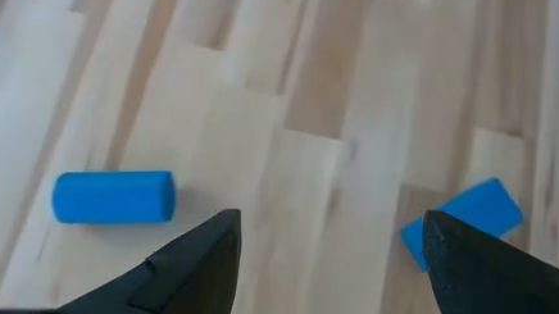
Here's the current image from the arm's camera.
| the spot at x=514, y=112 farther than the spot at x=95, y=299 by | 21 cm |
| distance from the spot at x=199, y=45 to the spot at x=95, y=299 | 25 cm |
| d(the spot at x=178, y=64, the spot at x=30, y=271) | 15 cm |
| distance from the spot at x=118, y=0 to the spot at x=514, y=112 | 29 cm |
| estimated depth of the spot at x=118, y=0 | 30 cm |
